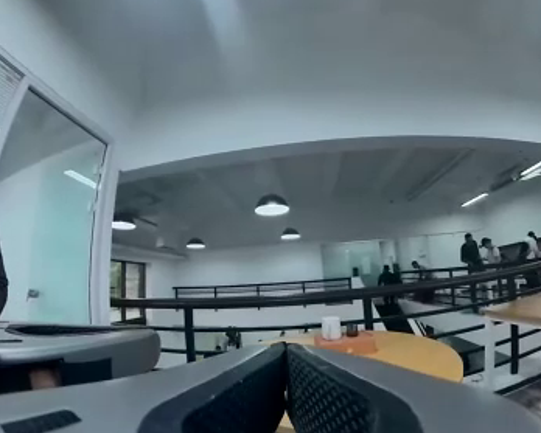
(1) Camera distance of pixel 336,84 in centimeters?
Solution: 193cm
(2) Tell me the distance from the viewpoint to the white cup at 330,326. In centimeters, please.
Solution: 93cm
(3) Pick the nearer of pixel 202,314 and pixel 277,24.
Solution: Pixel 277,24
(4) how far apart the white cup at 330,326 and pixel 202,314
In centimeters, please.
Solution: 713cm
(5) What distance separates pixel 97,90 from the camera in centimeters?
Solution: 174cm
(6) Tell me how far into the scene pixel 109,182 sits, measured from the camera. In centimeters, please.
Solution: 185cm
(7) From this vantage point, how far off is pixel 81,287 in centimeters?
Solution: 156cm
